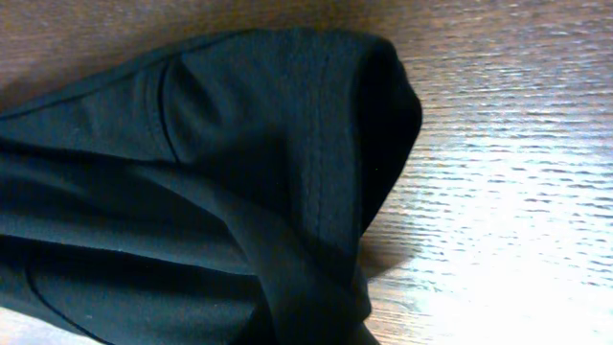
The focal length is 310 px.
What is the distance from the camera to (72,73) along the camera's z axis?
117 mm

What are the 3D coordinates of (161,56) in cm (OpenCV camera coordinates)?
(-4.7, -3.8, 10.1)

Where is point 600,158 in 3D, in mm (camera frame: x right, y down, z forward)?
(83, -4, 87)

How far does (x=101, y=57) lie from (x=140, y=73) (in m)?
0.022

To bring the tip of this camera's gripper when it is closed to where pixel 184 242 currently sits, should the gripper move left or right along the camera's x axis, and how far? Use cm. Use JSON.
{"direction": "left", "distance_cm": 4.5}

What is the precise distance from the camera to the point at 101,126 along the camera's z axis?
11.5cm

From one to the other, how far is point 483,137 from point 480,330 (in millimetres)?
81

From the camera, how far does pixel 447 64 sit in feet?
0.285

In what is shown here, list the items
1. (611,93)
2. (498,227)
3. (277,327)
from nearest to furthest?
1. (277,327)
2. (611,93)
3. (498,227)

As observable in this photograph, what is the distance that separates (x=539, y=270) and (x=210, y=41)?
0.134 meters

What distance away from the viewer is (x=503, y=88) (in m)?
0.086

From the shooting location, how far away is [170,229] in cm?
11.9

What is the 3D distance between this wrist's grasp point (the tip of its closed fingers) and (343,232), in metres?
0.022

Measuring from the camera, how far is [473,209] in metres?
0.103

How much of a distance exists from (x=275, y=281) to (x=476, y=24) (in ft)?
0.285

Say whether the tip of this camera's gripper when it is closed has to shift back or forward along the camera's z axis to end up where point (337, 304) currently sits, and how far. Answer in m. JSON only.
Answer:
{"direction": "back", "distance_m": 0.025}

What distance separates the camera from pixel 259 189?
0.101 m

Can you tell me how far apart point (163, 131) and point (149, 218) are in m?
0.038

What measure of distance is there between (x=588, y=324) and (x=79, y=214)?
20.1 cm

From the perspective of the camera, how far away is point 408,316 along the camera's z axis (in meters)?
0.129

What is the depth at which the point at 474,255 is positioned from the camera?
109mm

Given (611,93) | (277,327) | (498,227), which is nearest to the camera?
(277,327)

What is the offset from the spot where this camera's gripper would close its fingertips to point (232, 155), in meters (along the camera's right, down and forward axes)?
(-0.024, -0.040, 0.009)

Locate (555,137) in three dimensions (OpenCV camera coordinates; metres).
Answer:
(0.071, -0.010, 0.087)

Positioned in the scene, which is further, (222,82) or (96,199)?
(96,199)

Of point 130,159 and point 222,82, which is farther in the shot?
point 130,159
